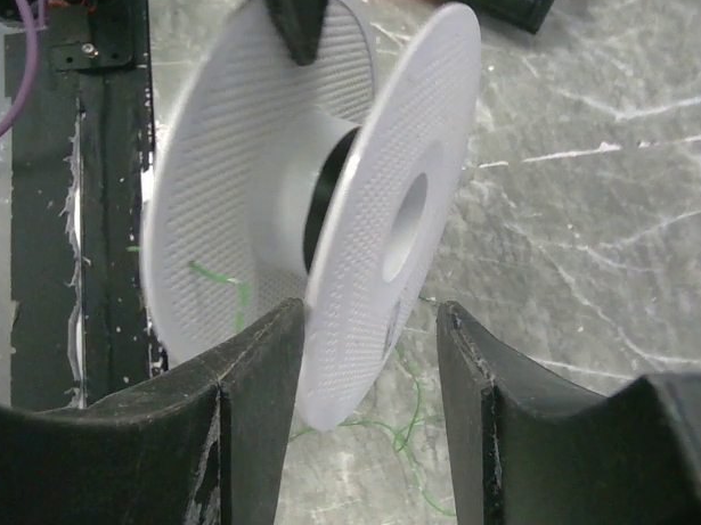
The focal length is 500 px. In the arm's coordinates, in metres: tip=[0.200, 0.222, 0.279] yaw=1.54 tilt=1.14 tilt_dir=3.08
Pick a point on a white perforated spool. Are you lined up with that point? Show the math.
White perforated spool: at (247, 91)
Spot straight below the gripper: (367, 330)
Error right in the image ~ -0.047 m
Error up in the image ~ 0.085 m
Image right, in the arm's axes = (cos(yaw), sin(yaw)) = (cos(1.54), sin(1.54)) = (0.031, 1.000)
Image up, in the arm's axes = (-sin(yaw), cos(yaw)) = (-1.000, 0.031)
Move = error right * image right + error up * image up = -0.047 * (0.031, 1.000) + 0.085 * (-1.000, 0.031) = (-0.086, -0.044) m
New position = tip + move = (0.200, 0.222) + (-0.086, -0.044) = (0.114, 0.178) m
Distance to move = sqrt((-0.086)**2 + (-0.044)**2) = 0.097 m
Lined up (within 0.02 m)? 0.097 >= 0.02, so no
